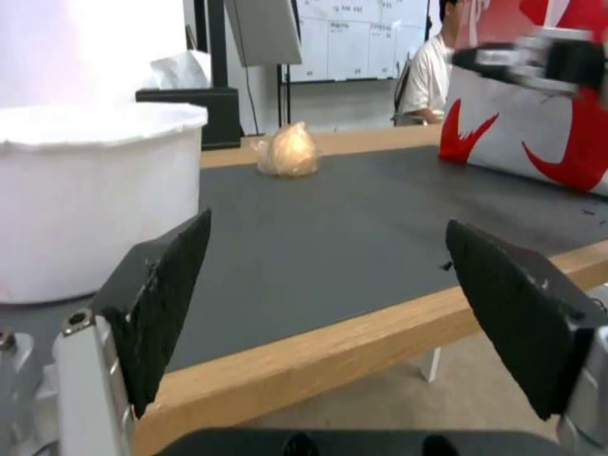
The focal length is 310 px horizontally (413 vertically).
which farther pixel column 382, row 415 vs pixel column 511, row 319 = Pixel column 382, row 415.
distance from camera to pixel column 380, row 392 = 1215mm.
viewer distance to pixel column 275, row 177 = 491mm.
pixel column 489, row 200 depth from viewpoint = 409mm.
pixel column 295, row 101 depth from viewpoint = 3076mm.
